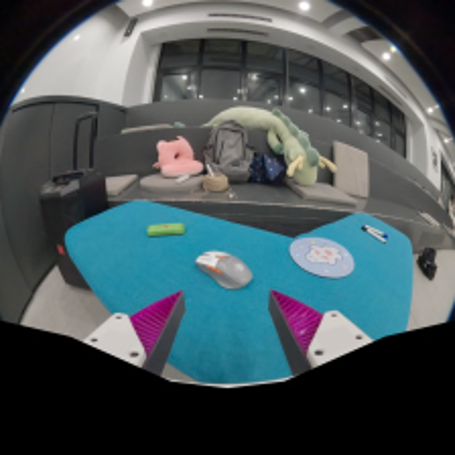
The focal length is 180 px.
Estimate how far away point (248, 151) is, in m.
1.15
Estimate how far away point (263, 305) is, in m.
0.29
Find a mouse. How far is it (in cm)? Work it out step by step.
Position in the image: (228, 271)
Opposite edges: (214, 278), (234, 258)
Size in pixels = √((234 - 214)² + (278 - 258)²) = 28 px
Actual size ≈ 5.7 cm
Distance = focal length × actual size / size in pixels = 180 × 5.7 / 28 = 36.6 cm
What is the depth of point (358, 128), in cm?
235.9
